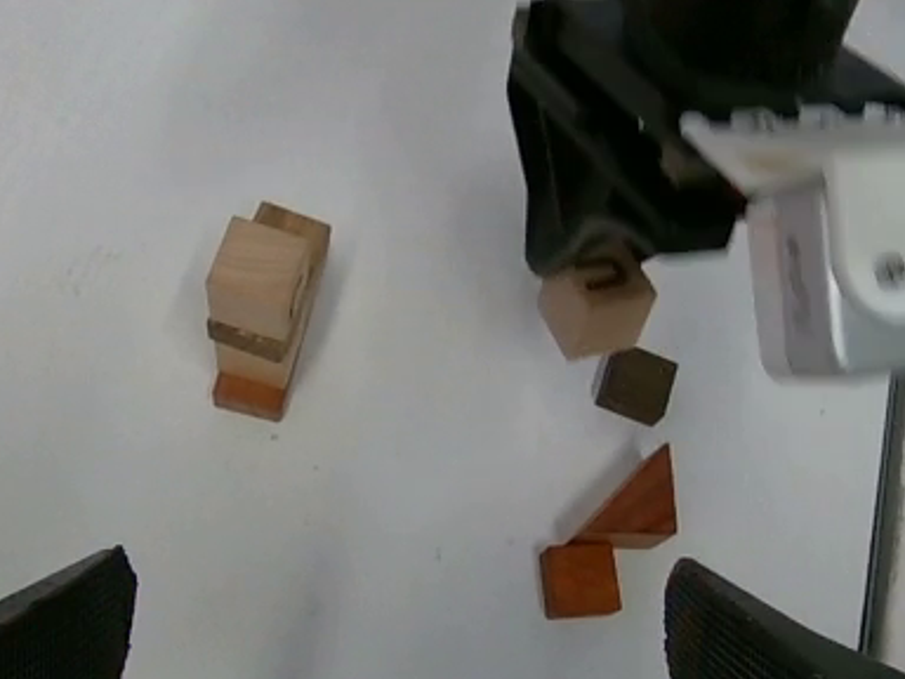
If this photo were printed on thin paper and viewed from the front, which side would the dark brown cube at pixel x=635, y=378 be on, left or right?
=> Right.
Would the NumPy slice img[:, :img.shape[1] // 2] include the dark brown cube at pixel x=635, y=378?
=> No.
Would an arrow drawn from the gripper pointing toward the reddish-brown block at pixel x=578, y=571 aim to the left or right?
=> Right.
